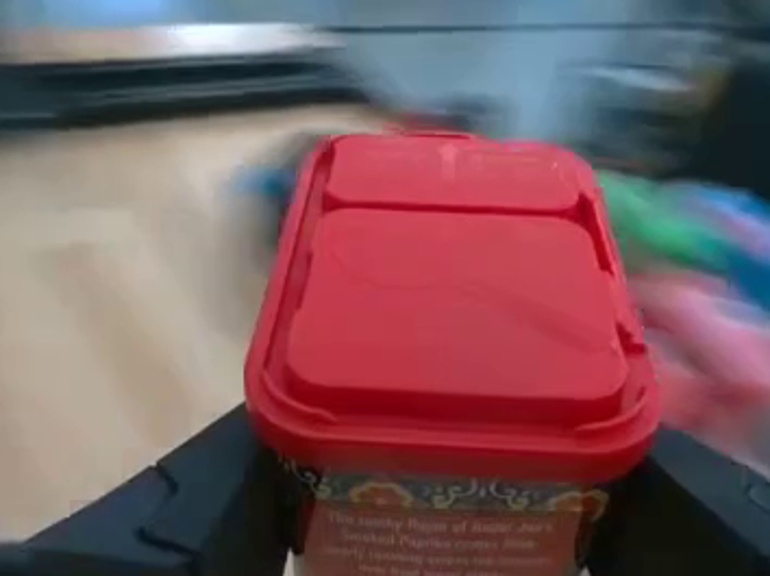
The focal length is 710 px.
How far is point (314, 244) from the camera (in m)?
0.10
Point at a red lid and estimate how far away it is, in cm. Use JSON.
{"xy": [449, 357], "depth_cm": 8.1}
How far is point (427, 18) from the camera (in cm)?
363.7
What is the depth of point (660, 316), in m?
0.31
